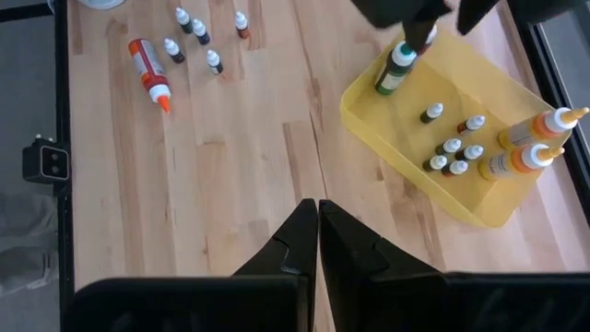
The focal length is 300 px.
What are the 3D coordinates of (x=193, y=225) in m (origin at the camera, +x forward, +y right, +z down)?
(0.424, -0.142, 0.086)

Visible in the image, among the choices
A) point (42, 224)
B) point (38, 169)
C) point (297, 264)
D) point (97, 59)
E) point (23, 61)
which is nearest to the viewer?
point (297, 264)

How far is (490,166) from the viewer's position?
0.409 metres

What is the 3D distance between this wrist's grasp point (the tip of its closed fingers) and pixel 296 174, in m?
0.329

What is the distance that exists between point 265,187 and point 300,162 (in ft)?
0.201

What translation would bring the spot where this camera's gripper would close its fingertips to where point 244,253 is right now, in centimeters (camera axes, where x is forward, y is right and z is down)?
(30.7, -7.8, 10.4)

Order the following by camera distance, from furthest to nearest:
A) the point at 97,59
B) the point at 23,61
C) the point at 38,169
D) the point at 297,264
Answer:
1. the point at 23,61
2. the point at 97,59
3. the point at 38,169
4. the point at 297,264

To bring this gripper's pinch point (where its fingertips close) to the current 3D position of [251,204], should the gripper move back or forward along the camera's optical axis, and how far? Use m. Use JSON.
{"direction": "forward", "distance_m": 0.320}

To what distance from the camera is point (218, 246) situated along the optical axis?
1.370ft

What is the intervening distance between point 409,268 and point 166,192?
42.7 cm

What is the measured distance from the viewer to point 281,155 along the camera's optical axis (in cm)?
44.4

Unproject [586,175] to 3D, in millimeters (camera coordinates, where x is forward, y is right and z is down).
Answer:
(421, 415, 16)

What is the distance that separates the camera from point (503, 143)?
1.430 ft

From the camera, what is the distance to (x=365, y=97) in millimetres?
462

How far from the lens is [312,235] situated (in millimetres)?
76

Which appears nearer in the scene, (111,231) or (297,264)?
(297,264)

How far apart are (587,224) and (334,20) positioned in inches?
18.87

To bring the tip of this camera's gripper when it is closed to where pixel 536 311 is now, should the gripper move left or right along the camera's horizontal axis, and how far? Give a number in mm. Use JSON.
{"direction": "right", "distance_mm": 18}

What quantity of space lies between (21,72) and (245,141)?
1551 millimetres

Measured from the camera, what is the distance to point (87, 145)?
0.446m

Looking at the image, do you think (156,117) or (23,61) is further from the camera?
(23,61)

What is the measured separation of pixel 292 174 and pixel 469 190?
25.7cm

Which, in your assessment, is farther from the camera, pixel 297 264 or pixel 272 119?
pixel 272 119

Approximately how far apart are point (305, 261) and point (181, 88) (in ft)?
1.510

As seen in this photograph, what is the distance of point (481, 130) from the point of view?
45.0 centimetres

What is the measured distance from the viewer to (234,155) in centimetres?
44.4

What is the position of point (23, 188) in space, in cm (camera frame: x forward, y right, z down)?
(107.4, -97.6, 8.8)
